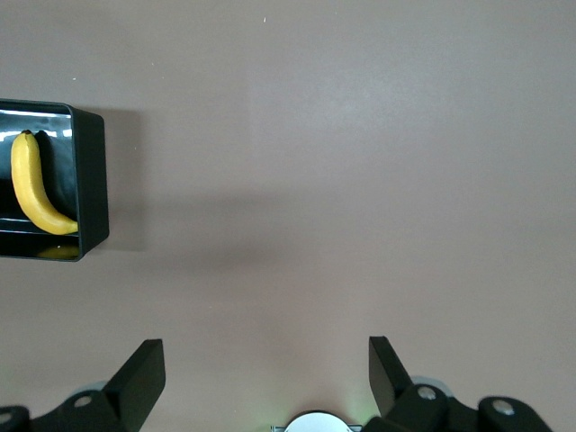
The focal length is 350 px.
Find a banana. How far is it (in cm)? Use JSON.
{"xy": [34, 202], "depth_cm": 57.4}
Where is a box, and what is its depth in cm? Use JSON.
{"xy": [78, 184], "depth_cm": 53.1}
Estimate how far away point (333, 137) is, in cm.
59.3
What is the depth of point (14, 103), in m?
0.520
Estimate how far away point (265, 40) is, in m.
0.564
